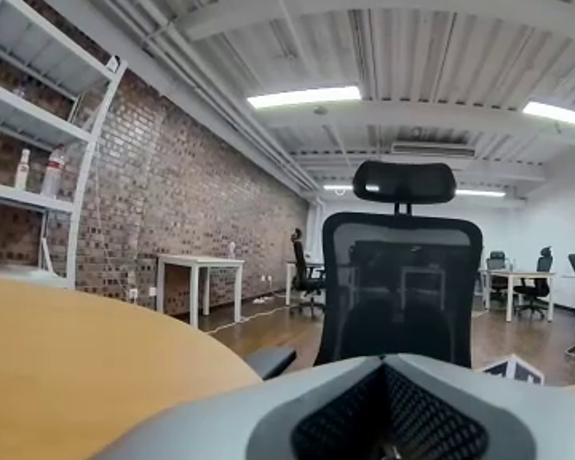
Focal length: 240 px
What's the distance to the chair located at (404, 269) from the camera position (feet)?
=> 2.1 feet
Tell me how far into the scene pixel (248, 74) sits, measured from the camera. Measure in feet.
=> 9.5 feet
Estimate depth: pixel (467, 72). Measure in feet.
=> 6.2 feet
